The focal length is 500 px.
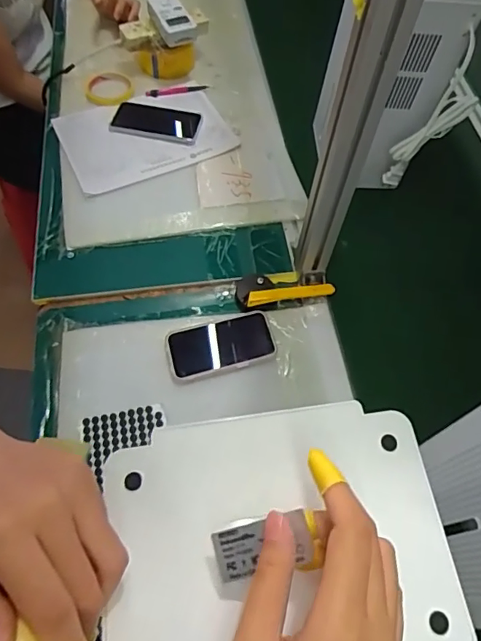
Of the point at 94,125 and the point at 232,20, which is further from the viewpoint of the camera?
the point at 232,20

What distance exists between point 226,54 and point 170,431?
96.8cm

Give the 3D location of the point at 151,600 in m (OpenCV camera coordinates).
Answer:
(-0.047, 0.148, 0.285)

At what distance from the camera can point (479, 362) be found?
895mm

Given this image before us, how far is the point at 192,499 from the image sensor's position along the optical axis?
1.003 feet

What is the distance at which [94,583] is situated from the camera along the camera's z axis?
25.1cm

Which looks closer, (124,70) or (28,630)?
(28,630)

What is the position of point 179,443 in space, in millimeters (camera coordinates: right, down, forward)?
(-37, 75, 319)

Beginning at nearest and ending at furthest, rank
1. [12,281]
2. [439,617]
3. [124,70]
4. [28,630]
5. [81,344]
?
[28,630], [439,617], [81,344], [124,70], [12,281]

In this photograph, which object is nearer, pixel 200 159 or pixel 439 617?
pixel 439 617

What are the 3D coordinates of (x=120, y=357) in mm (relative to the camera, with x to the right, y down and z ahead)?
(-169, 50, 720)

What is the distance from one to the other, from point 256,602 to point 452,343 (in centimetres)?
76.3

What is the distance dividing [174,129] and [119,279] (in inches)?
13.22

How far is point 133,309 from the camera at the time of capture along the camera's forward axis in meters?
0.757

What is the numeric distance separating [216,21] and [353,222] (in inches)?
23.93

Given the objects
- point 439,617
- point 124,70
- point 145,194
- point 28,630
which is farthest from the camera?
point 124,70

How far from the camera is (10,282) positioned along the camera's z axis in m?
1.758

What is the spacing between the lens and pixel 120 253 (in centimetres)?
80.1

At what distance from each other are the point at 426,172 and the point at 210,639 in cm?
85.0

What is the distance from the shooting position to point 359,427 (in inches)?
12.79

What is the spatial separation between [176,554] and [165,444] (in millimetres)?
60

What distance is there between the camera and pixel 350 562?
22.2 cm

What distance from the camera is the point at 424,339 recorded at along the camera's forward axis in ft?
2.994
